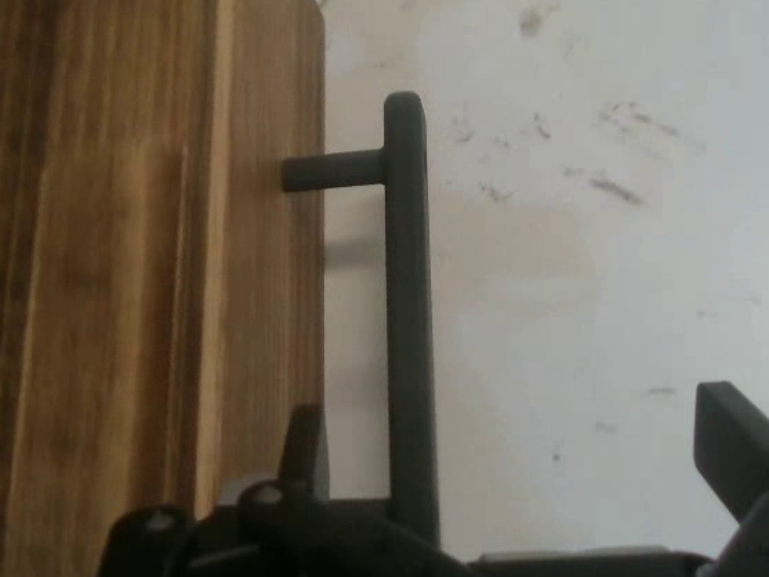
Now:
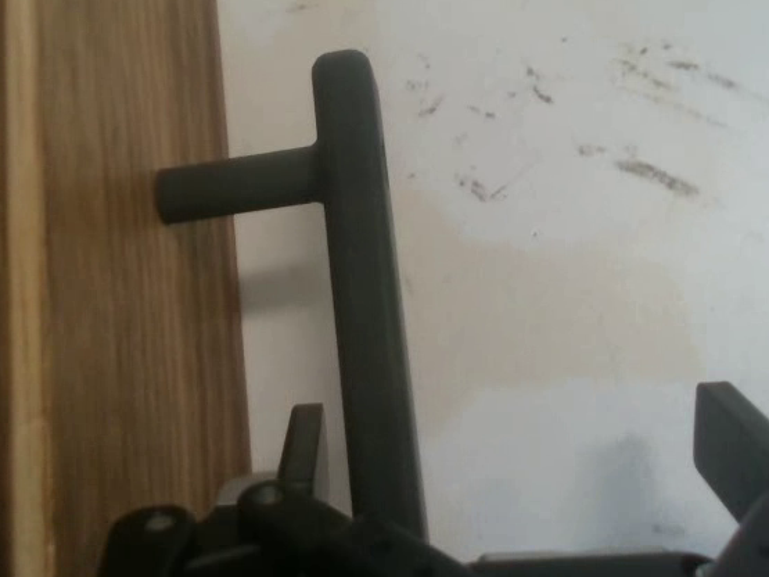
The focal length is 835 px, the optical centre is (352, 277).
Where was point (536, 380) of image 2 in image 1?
[523, 324]
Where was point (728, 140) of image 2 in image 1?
[669, 170]
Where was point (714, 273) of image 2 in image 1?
[651, 259]
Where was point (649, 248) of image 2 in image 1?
[608, 240]
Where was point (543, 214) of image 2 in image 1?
[537, 213]
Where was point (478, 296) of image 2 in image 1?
[488, 266]
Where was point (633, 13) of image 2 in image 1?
[611, 80]
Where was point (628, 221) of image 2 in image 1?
[595, 220]
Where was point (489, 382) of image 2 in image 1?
[490, 323]
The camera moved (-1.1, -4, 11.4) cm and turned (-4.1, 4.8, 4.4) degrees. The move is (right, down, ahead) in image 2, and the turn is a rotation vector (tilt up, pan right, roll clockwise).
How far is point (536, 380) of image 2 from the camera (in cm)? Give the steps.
In image 1: (523, 324)
Lens distortion: small
Corrected for the turn = (523, 324) rotated by (4.1, -4.8, -4.4) degrees = (452, 254)
Disparity in y = 254 - 380 = -126 px
Pixels from centre = 254 - 277 = -23 px
Depth = (focal length · move down - pixels from centre · move ahead) / disparity = (835 · (-4) - (-23) · 11.4) / (-126) = (-3340 - (-262.2)) / (-126) = -3077.8 / (-126) = 24.4 cm
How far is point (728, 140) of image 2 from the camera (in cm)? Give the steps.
In image 1: (669, 170)
Lens distortion: small
Corrected for the turn = (669, 170) rotated by (4.1, -4.8, -4.4) degrees = (584, 91)
Disparity in x = 584 - 728 = -144 px
Pixels from centre = 584 - 352 = 232 px
Depth = (focal length · move right - pixels from centre · move ahead) / disparity = (835 · (-1.1) - 232 · 11.4) / (-144) = (-918.5 - 2644.8) / (-144) = -3563.3 / (-144) = 24.7 cm
